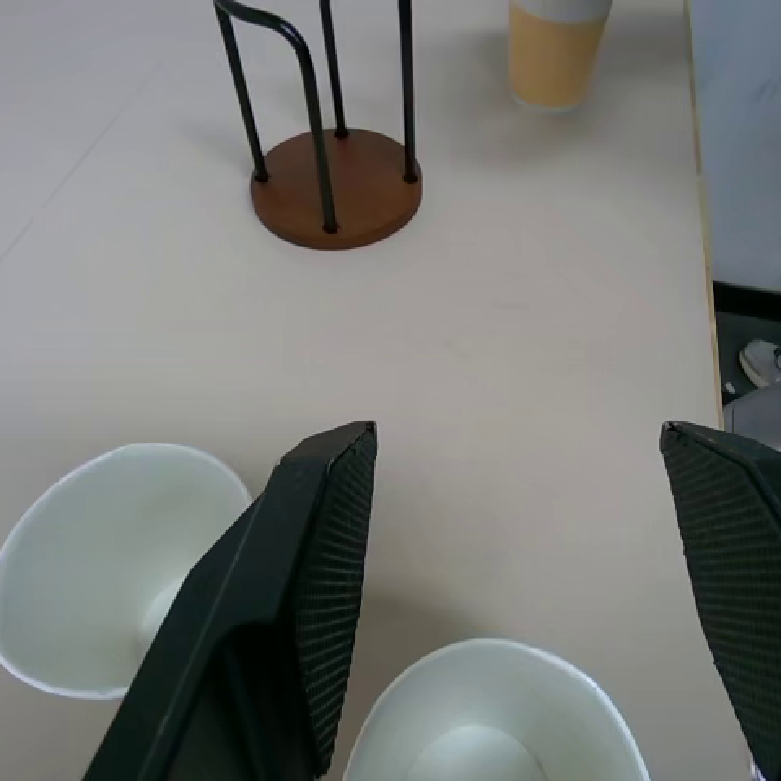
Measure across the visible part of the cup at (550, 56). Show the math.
Real span ≈ 5.5 cm
Opposite edges: (510, 56), (594, 56)
Apparent span = 594 - 510 = 84 px
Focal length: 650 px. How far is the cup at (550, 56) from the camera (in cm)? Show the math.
Depth = focal length × real span / apparent span = 650 × 5.5 / 84 = 42.6 cm
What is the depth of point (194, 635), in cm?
6.1
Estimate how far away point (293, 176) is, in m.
0.400
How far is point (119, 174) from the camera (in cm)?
41.7
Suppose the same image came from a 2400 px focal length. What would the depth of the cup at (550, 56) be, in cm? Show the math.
Depth = focal length × real span / apparent span = 2400 × 5.5 / 84 = 157.1 cm
